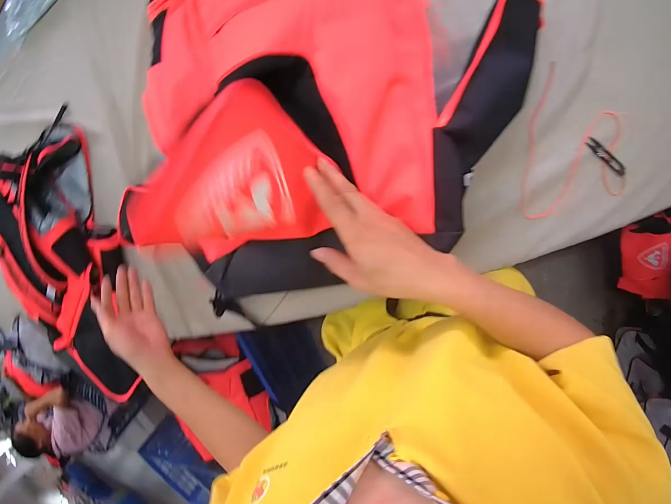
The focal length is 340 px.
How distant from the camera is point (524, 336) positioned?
1.023 feet

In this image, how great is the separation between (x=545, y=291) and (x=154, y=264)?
55.27 inches

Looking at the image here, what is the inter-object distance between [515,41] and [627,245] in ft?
3.025

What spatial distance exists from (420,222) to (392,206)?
1.51 inches

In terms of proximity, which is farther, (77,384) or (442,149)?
(77,384)

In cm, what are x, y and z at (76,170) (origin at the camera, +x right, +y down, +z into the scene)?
(-70.4, -20.0, 70.9)

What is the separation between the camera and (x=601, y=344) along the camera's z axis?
11.03 inches

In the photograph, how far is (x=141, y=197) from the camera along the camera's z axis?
0.279m

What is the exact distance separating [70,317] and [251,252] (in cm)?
73.1

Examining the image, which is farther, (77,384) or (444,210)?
(77,384)

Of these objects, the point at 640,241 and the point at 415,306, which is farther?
the point at 640,241

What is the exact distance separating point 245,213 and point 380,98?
200 millimetres

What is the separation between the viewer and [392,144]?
1.244 ft

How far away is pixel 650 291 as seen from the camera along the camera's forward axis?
83.4 centimetres

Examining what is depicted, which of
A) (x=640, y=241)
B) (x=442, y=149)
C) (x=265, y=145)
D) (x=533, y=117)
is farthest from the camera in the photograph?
(x=640, y=241)

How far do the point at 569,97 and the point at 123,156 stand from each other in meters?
0.885

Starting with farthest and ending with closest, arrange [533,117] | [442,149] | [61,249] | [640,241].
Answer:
1. [640,241]
2. [61,249]
3. [533,117]
4. [442,149]

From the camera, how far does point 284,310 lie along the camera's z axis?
709 mm

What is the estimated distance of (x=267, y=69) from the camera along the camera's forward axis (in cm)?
38.7

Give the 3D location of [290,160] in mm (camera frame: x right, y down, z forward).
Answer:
(-48, -96, 352)

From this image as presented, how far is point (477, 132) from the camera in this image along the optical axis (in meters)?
0.367

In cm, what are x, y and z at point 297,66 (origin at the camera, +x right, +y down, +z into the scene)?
(-5.0, -22.9, 37.9)

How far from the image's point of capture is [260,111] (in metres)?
0.290
